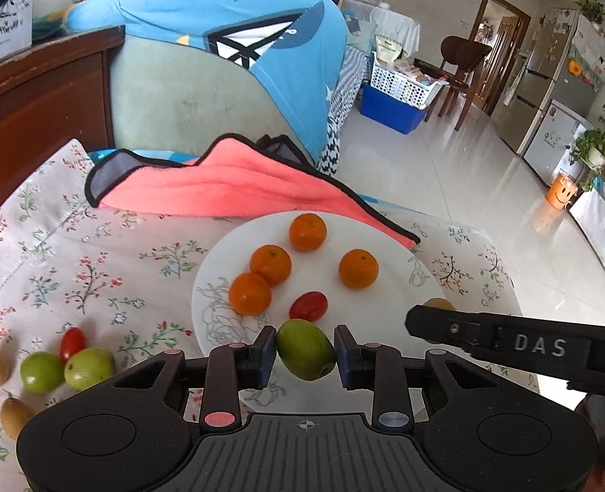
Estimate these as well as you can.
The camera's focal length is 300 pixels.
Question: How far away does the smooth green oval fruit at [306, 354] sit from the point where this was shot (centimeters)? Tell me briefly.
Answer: About 12.9 centimetres from the camera.

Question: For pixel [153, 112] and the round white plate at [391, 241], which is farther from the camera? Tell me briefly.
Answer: pixel [153, 112]

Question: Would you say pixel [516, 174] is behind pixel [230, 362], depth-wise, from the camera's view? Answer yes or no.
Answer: yes

